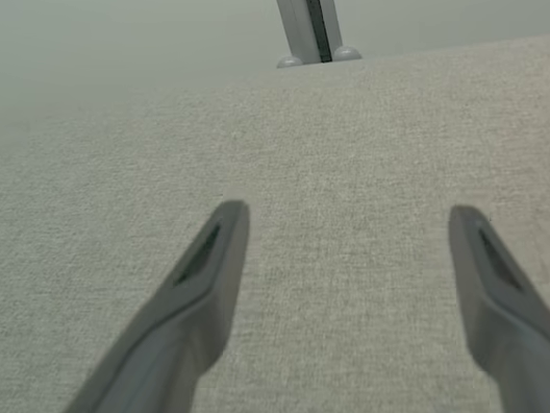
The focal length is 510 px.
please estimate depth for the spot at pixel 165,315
The camera sees the spot at pixel 165,315 at a depth of 8.0 cm.
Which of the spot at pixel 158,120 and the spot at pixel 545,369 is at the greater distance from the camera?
Between the spot at pixel 158,120 and the spot at pixel 545,369, the object deeper in the scene is the spot at pixel 158,120.
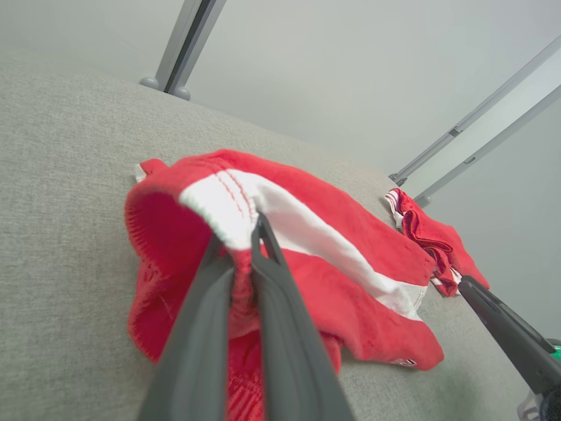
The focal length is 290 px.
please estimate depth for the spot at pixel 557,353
The camera sees the spot at pixel 557,353 at a depth of 23.0 cm.
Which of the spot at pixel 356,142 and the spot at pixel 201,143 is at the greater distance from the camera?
Between the spot at pixel 356,142 and the spot at pixel 201,143, the object deeper in the scene is the spot at pixel 356,142.
